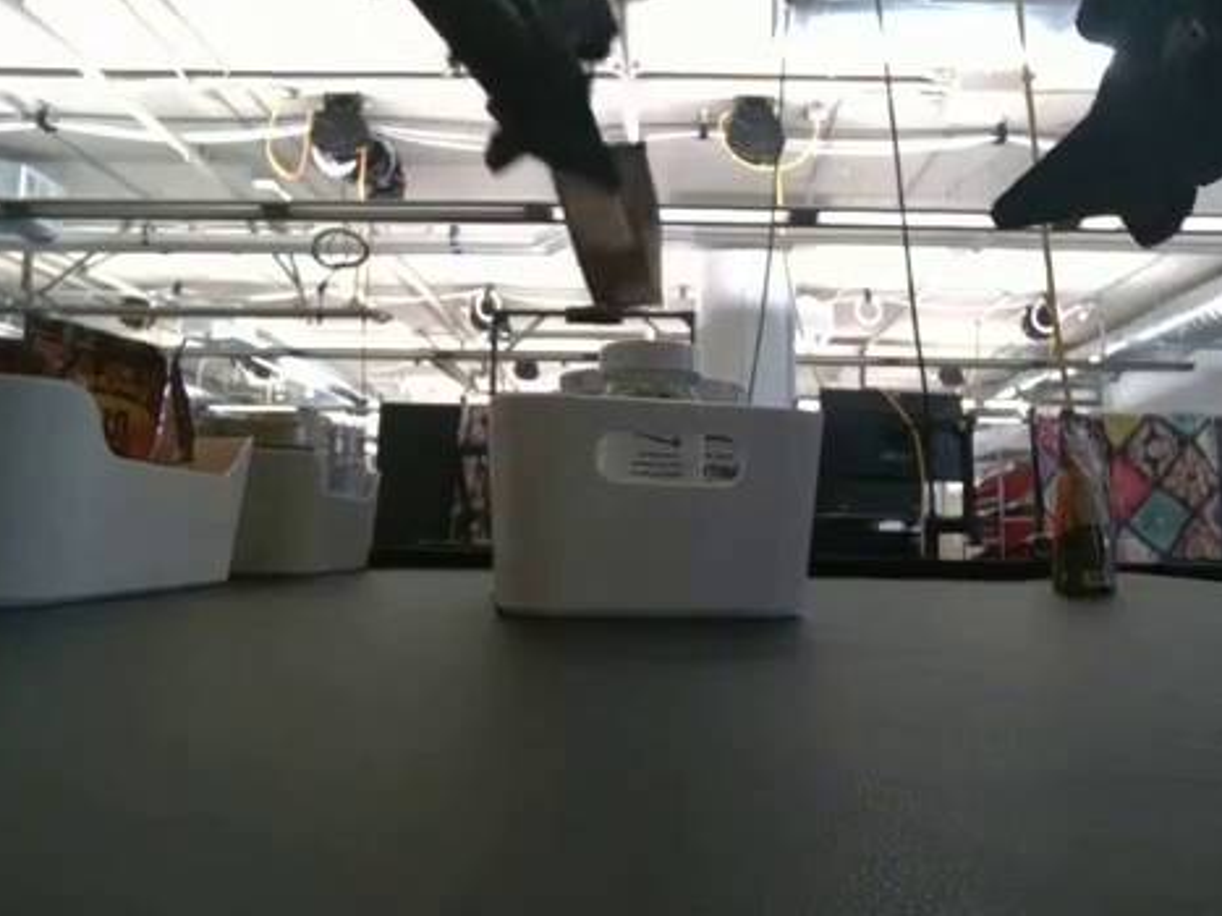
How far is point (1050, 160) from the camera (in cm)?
39.5
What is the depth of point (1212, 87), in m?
0.362
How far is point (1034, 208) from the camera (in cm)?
39.9
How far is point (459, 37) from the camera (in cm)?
57.0
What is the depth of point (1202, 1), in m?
0.307
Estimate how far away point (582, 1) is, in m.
0.519
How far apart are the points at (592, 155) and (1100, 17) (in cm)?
31.7
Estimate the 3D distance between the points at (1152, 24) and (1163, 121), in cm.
6.8
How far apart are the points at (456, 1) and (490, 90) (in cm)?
5.8
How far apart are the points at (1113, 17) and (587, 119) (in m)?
0.324
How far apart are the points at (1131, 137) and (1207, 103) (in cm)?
3.2
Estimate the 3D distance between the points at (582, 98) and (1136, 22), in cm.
33.6
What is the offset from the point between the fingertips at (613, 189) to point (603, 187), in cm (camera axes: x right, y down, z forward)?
-0.7, 0.0, -0.7
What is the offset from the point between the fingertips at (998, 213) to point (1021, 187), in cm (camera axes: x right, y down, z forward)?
0.7, -1.0, -0.9
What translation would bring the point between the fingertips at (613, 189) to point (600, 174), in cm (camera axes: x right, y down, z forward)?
-0.9, -0.8, -1.0
